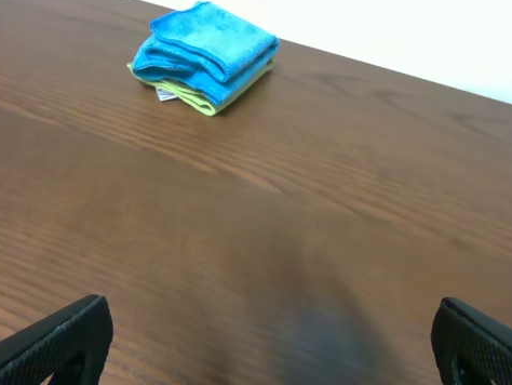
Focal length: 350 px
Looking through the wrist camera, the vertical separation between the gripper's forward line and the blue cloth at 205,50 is 45 mm up.
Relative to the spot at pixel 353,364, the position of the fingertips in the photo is higher.
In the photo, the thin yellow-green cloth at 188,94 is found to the left of the gripper.
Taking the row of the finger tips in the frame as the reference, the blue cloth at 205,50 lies above it.
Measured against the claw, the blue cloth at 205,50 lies left.
